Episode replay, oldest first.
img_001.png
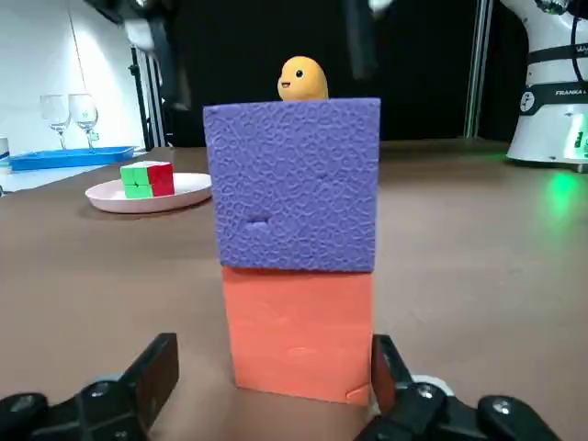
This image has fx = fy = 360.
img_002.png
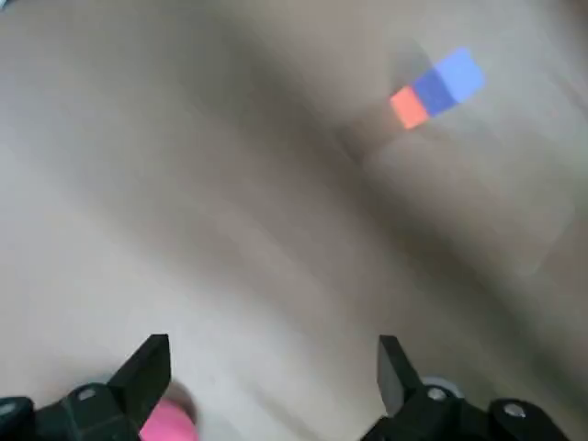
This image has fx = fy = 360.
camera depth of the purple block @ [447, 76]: 47.6 cm
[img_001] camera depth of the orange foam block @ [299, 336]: 14.9 cm
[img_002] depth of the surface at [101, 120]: 47.7 cm
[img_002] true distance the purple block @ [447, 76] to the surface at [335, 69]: 17.4 cm
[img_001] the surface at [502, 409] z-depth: 8.9 cm
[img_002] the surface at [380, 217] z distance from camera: 57.9 cm
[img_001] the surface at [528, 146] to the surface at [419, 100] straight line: 69.0 cm
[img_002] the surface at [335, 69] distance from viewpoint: 56.8 cm
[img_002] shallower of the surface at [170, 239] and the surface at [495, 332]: the surface at [170, 239]
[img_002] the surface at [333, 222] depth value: 55.7 cm
